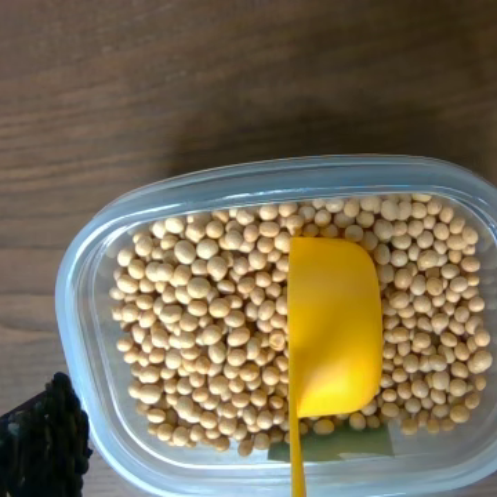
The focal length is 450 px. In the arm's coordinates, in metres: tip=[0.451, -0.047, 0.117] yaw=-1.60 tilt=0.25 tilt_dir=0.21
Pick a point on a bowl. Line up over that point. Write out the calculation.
Bowl: at (438, 463)
Spot straight below the gripper: (301, 321)
Gap right in the image: about 0.051 m
Gap up in the image: about -0.056 m
Image right, in the arm's axes = (cos(yaw), sin(yaw)) = (cos(-1.60), sin(-1.60)) = (-0.029, -1.000)
Image up, in the arm's axes = (-sin(yaw), cos(yaw)) = (1.000, -0.029)
Move = gap right * image right + gap up * image up = 0.051 * (-0.029, -1.000) + (-0.056) * (1.000, -0.029) = (-0.057, -0.049) m
Target = tip + move = (0.451, -0.047) + (-0.057, -0.049) = (0.394, -0.096) m
Distance to move = sqrt((-0.057)^2 + (-0.049)^2) = 0.075 m
Lined up before the move (within 0.02 m)? 0.075 >= 0.02, so no
